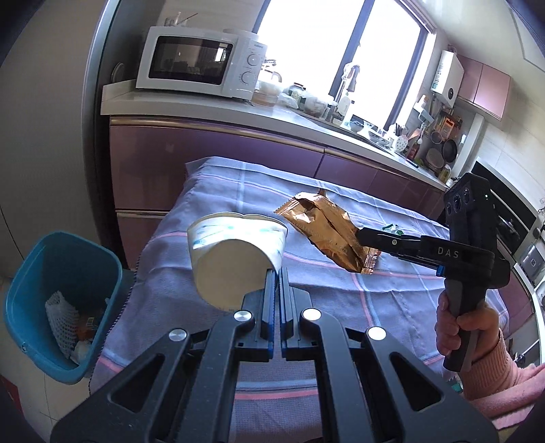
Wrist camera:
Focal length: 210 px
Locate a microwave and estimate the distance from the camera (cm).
201,61, 53.6 cm
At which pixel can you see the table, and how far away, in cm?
238,191, 33.0 cm
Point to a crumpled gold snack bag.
327,232
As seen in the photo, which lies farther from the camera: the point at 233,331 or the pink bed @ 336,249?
Not in the image.
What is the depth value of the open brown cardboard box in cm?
Can't see any open brown cardboard box.
